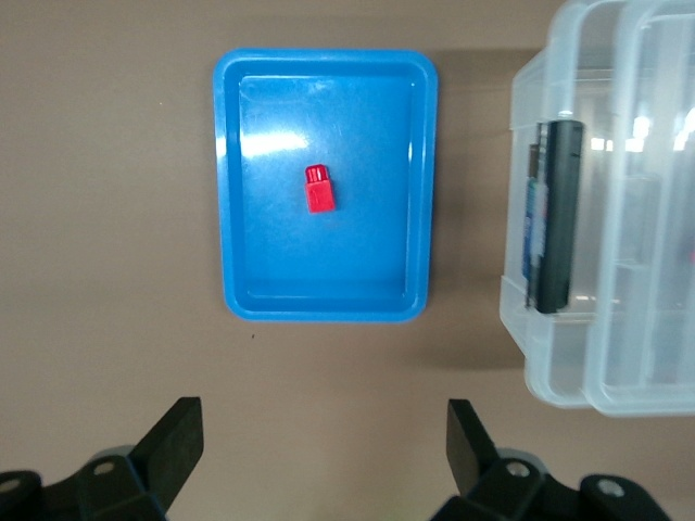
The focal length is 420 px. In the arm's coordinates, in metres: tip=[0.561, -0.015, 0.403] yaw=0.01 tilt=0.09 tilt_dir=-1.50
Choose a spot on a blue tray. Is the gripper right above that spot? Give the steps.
Blue tray: pixel (353, 113)
Spot straight below the gripper: (341, 257)
Offset right in the image ≈ 0.019 m
Offset up in the image ≈ 0.184 m
Image right, in the arm's axes = (cos(yaw), sin(yaw)) = (cos(0.01), sin(0.01)) = (1.000, 0.010)
Image up, in the arm's axes = (-sin(yaw), cos(yaw)) = (-0.010, 1.000)
Move = offset right × image right + offset up × image up = 0.019 × (1.000, 0.010) + 0.184 × (-0.010, 1.000) = (0.017, 0.184) m
New position = tip + move = (0.561, -0.015) + (0.017, 0.184) = (0.578, 0.169) m
Distance to move = √(0.017² + 0.184²) = 0.185 m
Lined up (within 0.02 m)? 0.185 ≥ 0.02, so no
